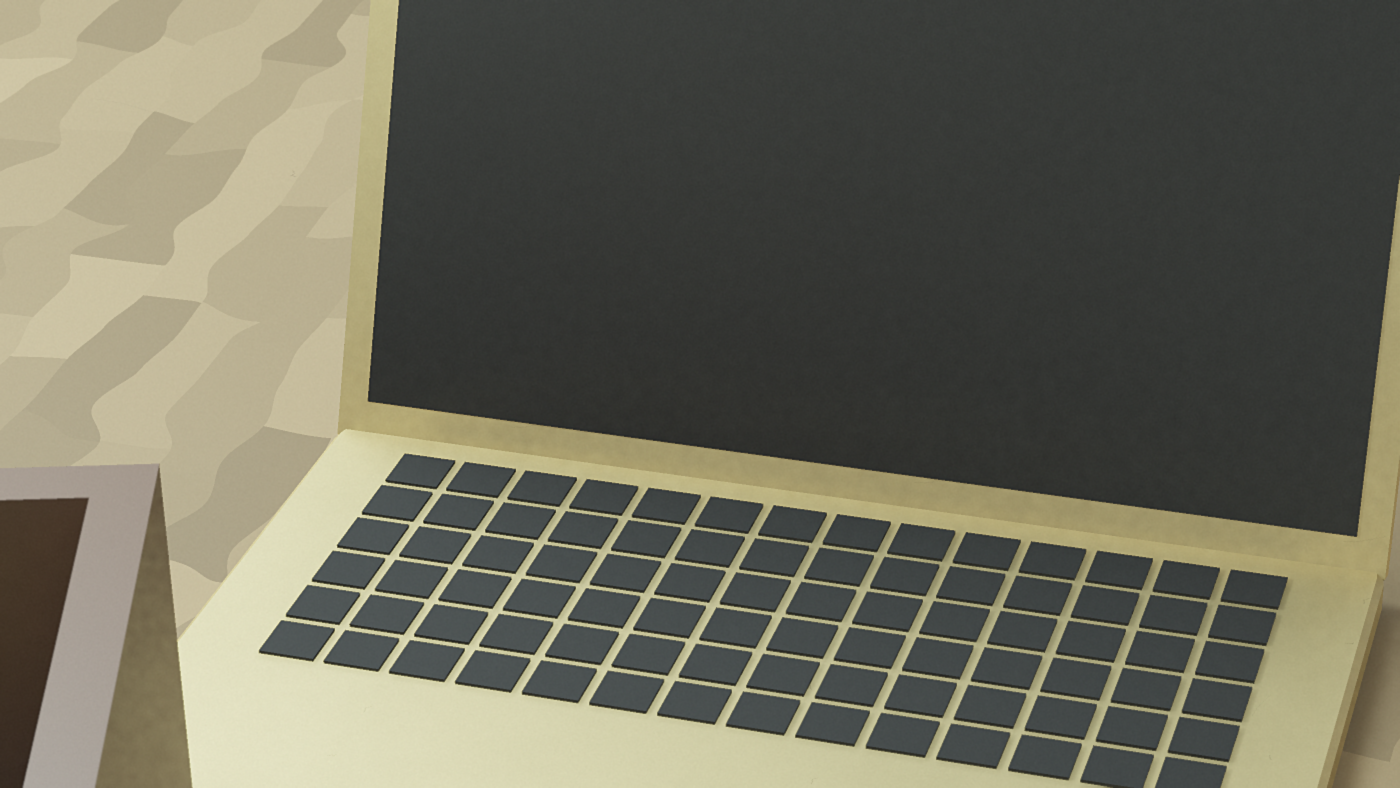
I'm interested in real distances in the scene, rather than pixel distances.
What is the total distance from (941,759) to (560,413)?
19.4 centimetres

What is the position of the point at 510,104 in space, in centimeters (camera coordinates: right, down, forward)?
(-5.6, -8.5, 111.2)

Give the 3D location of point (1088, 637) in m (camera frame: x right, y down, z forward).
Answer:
(0.106, 0.066, 1.029)

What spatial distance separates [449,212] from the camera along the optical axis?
1121 mm

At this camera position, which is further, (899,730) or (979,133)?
(979,133)

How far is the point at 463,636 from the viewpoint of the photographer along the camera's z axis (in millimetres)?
1035

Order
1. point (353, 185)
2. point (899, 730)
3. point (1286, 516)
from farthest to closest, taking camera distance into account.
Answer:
point (353, 185), point (1286, 516), point (899, 730)

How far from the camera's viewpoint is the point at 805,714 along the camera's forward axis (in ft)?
3.277

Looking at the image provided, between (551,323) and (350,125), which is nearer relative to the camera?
(551,323)

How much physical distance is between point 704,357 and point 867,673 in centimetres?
13.1

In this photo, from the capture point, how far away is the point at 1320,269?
1.051 meters

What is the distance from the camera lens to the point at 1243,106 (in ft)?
3.449

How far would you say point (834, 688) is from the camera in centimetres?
100.9

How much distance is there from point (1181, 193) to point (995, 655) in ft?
0.469

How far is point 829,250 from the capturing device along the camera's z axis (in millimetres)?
1090

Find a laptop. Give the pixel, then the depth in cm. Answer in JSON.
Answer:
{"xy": [840, 404], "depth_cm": 109.4}

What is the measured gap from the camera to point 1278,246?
1053 millimetres

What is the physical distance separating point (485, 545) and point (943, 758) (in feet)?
0.542
